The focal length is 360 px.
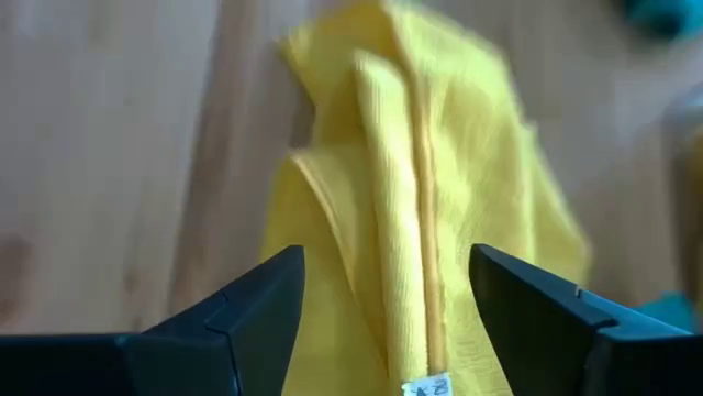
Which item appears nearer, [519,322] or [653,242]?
[519,322]

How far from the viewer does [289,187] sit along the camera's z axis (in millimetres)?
143

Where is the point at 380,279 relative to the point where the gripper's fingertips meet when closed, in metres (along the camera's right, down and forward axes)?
(-0.002, 0.012, 0.025)

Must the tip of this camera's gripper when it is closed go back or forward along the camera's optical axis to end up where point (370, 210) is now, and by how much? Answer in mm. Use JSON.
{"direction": "forward", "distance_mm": 28}

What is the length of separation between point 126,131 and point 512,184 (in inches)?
6.94

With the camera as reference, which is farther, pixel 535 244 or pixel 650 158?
pixel 650 158

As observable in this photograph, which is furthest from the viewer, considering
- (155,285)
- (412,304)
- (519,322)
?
(155,285)

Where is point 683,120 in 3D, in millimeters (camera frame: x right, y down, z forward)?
(190, -46, 207)

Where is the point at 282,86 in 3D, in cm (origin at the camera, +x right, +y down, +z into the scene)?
(-3.8, -5.6, 17.8)

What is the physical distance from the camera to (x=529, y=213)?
0.155 m

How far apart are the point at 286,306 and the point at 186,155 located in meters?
0.110

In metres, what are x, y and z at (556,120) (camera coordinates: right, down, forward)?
(0.109, -0.044, 0.197)

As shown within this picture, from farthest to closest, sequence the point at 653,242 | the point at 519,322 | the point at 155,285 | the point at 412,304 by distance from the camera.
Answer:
1. the point at 653,242
2. the point at 155,285
3. the point at 412,304
4. the point at 519,322

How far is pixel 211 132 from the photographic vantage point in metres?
0.169

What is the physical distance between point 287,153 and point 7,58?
0.134 metres

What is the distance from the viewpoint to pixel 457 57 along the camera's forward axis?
0.163 metres

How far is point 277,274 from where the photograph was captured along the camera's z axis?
0.274 feet

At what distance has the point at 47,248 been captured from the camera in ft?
0.489

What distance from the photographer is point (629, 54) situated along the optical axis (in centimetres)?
21.3

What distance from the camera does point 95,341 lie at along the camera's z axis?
0.035m

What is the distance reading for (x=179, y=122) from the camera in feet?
0.550

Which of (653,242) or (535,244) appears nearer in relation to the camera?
(535,244)

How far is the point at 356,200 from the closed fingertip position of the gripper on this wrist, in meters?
0.036

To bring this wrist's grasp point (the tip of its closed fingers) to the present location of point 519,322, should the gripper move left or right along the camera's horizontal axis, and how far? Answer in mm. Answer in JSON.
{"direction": "right", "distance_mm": 25}

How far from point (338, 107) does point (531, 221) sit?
0.097 m

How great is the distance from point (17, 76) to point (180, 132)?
7.7 centimetres

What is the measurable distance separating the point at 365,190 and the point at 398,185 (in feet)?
0.042
